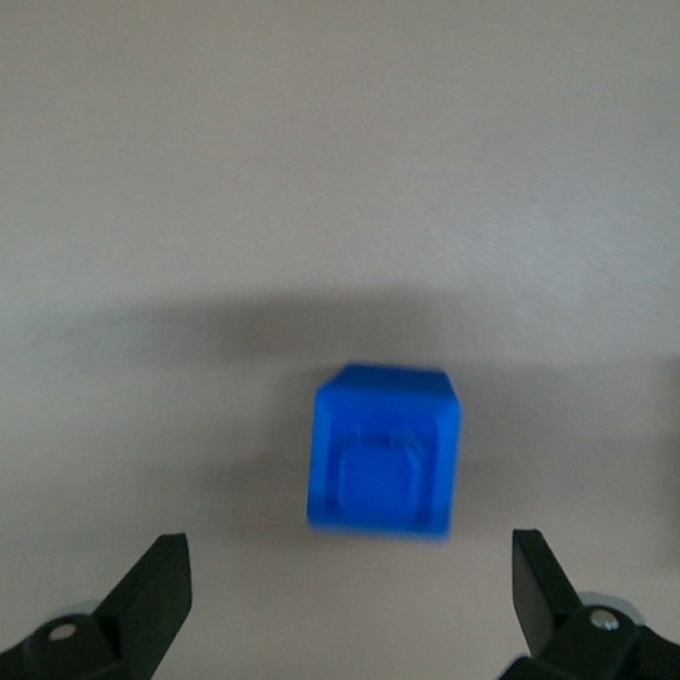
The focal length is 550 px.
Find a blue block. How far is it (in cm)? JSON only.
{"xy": [386, 438], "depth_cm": 17.0}
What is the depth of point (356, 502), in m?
0.168
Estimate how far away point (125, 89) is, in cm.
23.5
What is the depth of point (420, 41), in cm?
22.8
